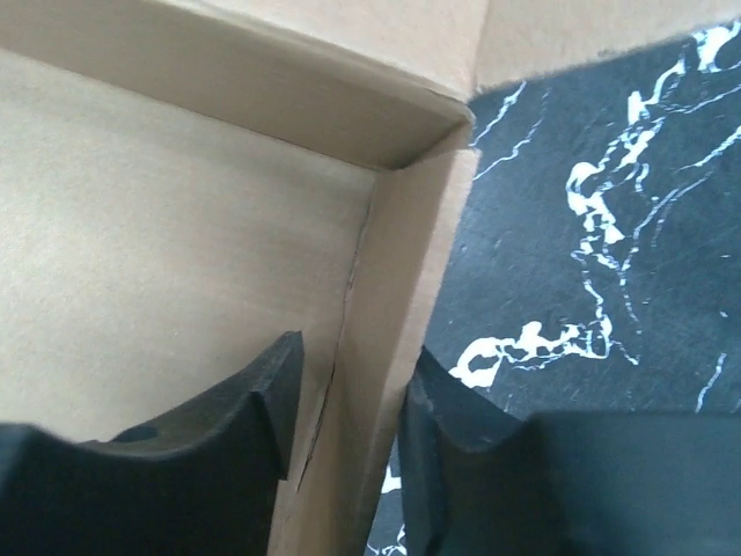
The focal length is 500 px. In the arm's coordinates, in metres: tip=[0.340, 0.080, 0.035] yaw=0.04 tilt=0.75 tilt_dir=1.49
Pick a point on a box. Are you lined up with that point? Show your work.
Box: pixel (177, 168)
Going straight down, the gripper lands at: (345, 342)
Error right in the picture ≈ -0.049 m
Error up in the picture ≈ 0.051 m
Picture right, in the arm's axes = (cos(yaw), sin(yaw)) = (cos(0.04), sin(0.04)) = (0.999, 0.040)
Picture up, in the arm's axes = (-sin(yaw), cos(yaw)) = (-0.040, 0.999)
Move = error right × picture right + error up × picture up = -0.049 × (0.999, 0.040) + 0.051 × (-0.040, 0.999) = (-0.051, 0.049) m
Target = tip + move = (0.340, 0.080) + (-0.051, 0.049) = (0.289, 0.129) m
Length of the move = √((-0.051)² + 0.049²) = 0.071 m
Lined up (within 0.02 m)? 0.071 ≥ 0.02, so no
